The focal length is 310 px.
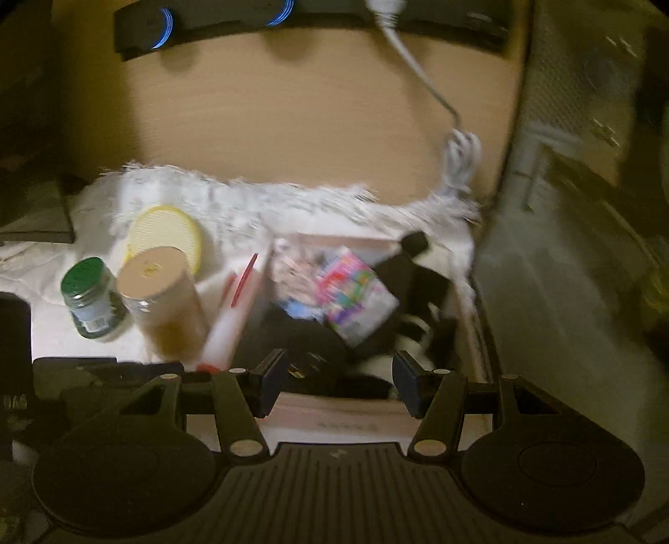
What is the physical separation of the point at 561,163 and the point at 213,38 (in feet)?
1.39

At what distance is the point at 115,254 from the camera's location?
36.0 cm

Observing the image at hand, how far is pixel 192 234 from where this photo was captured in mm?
337

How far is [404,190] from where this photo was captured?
0.38m

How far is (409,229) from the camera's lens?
14.12 inches

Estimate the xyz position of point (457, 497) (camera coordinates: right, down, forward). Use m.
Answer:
(0.020, 0.036, 0.041)

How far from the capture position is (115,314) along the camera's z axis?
0.908 feet

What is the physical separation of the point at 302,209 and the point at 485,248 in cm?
22.6

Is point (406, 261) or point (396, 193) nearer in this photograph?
point (406, 261)

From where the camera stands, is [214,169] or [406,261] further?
[214,169]

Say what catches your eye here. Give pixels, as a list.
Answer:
- tissue pack (356, 297)
- box (334, 418)

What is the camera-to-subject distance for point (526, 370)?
0.710 feet

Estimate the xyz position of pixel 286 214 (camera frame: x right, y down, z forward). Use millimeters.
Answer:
(-69, -90, 377)

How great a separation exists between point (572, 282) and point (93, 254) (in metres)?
0.59

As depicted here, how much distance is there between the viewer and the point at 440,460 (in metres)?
0.05

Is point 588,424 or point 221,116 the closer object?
point 588,424

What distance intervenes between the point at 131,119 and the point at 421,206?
42.2 cm

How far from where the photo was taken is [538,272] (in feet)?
0.79
